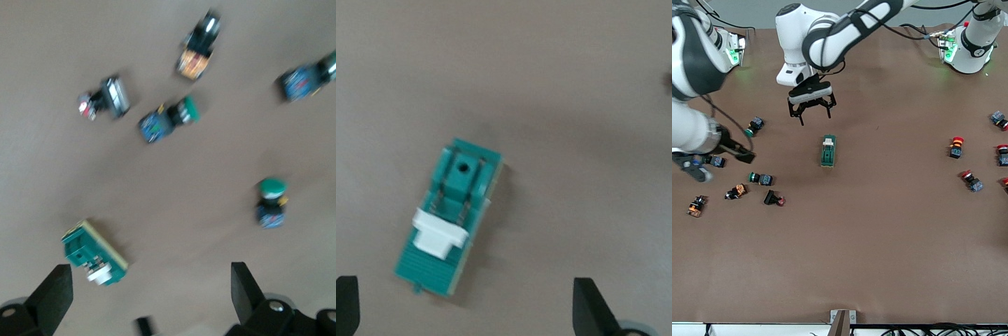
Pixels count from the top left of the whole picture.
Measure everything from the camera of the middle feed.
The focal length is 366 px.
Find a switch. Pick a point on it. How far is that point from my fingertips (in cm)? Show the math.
Where the fingertips would meet: at (465, 298), depth ≈ 16.4 cm
Switch: at (453, 217), depth ≈ 27.7 cm
Ahead = object depth − fingertip depth = 27.7 − 16.4 = 11.3 cm
Right of the fingertips ≈ -1.7 cm
Down from the fingertips ≈ -1.9 cm
Straight-line distance = √(ahead² + right² + down²) = √(11.3² + (-1.7)² + (-1.9)²) = 11.6 cm
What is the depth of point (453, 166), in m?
0.275
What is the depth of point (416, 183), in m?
0.320
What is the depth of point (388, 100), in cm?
34.5
